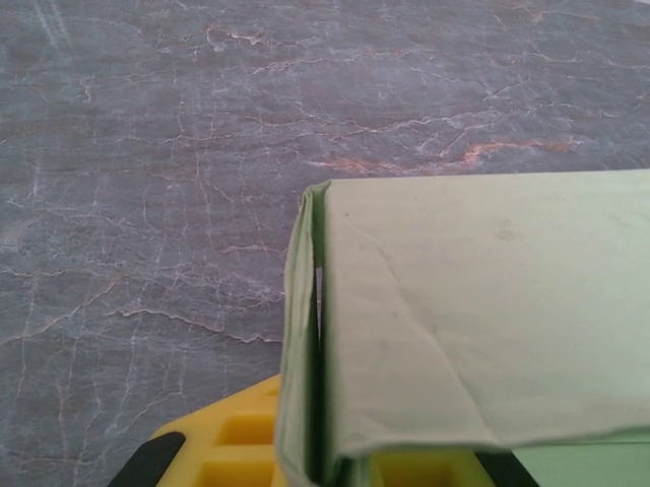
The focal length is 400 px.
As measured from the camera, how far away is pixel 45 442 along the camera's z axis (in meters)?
0.133

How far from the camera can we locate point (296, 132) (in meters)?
0.228

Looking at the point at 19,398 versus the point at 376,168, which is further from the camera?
the point at 376,168

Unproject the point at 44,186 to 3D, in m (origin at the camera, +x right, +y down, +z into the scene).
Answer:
(-0.130, -0.027, 0.186)

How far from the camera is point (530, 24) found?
0.334 meters

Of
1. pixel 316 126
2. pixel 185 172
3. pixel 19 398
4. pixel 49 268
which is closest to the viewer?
pixel 19 398

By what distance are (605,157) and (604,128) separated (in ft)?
0.102

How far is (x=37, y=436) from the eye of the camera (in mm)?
134

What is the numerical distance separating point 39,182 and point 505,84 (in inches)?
11.54

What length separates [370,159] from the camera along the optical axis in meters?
0.224

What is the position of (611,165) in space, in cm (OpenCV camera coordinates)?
(18.4, -5.0, 24.9)

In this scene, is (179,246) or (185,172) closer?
(179,246)

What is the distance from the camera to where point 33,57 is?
0.764ft

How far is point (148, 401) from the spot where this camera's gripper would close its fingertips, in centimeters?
8.4

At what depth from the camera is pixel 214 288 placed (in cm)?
17.0

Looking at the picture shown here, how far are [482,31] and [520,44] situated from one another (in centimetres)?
3.1

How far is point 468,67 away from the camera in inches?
11.31

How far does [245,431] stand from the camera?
0.071 m

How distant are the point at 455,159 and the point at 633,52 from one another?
0.776 ft

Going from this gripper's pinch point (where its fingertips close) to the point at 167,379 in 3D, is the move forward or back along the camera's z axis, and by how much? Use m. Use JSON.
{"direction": "forward", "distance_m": 0.055}

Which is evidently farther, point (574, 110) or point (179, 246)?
point (574, 110)

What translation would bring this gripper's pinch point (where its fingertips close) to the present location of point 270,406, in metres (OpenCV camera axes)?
(-0.010, -0.005, -0.021)

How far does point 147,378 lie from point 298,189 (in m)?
0.111

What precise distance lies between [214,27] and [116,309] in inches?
8.18

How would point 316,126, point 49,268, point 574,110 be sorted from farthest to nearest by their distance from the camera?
point 574,110 → point 316,126 → point 49,268

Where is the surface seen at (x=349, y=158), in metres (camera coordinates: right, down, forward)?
(0.017, -0.048, 0.222)

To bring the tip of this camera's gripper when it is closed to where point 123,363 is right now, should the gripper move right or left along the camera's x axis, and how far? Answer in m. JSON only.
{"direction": "left", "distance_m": 0.075}
